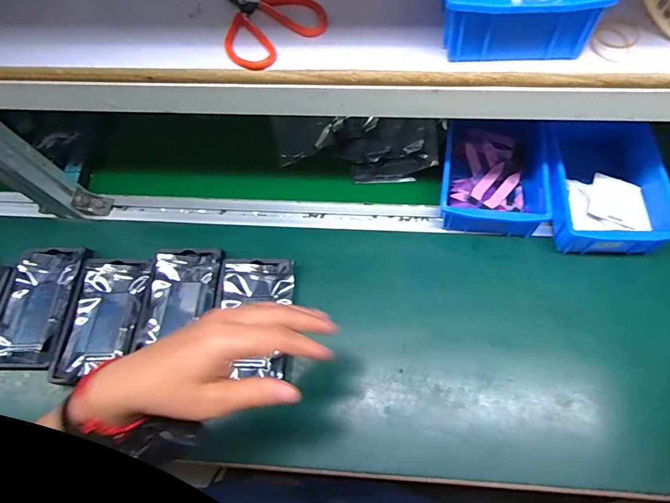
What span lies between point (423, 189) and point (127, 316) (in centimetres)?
42.6

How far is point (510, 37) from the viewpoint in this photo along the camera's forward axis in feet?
1.115

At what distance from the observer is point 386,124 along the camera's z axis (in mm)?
616

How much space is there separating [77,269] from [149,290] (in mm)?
106

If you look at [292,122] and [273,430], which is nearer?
[273,430]

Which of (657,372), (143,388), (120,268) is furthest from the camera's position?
(120,268)

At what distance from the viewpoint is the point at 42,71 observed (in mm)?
421

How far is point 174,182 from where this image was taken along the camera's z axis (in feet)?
2.155

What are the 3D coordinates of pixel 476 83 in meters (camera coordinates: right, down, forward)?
(0.134, -0.157, 0.375)

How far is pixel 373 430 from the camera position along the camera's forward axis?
1.498 ft

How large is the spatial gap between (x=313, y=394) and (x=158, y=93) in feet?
1.193

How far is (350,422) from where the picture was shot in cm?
46.8

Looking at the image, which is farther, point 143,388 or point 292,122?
point 292,122

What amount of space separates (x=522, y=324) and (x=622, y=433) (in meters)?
0.152

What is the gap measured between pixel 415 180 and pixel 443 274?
0.486 ft

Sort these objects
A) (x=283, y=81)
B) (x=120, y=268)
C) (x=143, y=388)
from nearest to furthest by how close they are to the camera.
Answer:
(x=143, y=388)
(x=283, y=81)
(x=120, y=268)

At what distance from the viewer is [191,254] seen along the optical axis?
1.872 ft

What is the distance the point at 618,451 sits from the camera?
1.354 ft

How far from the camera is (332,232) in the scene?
1.918 feet

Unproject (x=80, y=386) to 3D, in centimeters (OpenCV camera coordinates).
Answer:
(-17.9, 9.7, 31.7)

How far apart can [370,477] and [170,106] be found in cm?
43.7

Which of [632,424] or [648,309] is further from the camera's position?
[648,309]

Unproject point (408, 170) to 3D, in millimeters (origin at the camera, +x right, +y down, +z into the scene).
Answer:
(107, -117, 588)
